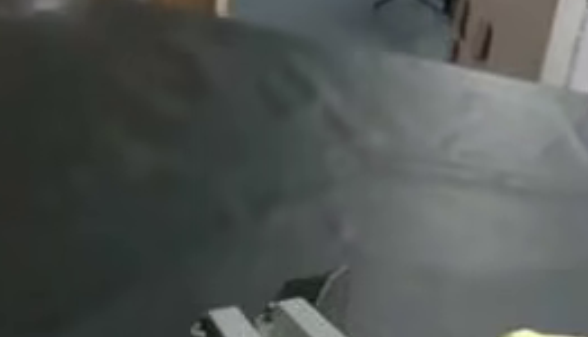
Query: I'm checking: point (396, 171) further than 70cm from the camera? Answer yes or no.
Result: no
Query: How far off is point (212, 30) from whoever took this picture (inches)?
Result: 23.2in
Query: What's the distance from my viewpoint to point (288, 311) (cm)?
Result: 20.1cm
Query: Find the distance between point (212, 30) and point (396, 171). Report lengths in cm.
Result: 22.4cm
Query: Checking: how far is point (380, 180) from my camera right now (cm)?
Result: 42.8cm
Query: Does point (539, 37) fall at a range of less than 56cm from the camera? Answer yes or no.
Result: no
